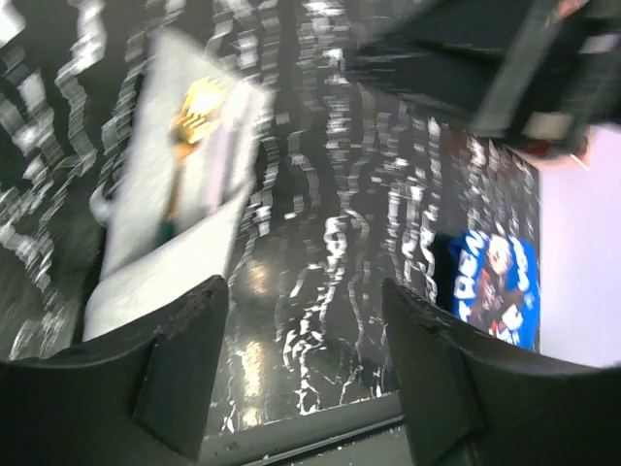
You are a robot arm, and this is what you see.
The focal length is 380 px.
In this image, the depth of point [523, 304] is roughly 62.6cm.
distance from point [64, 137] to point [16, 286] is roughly 10.2cm
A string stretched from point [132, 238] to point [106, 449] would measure 21.7cm.
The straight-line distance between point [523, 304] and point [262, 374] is 48.6cm.
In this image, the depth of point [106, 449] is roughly 6.6cm.
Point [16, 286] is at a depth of 23.6cm.
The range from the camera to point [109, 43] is 27.3cm.
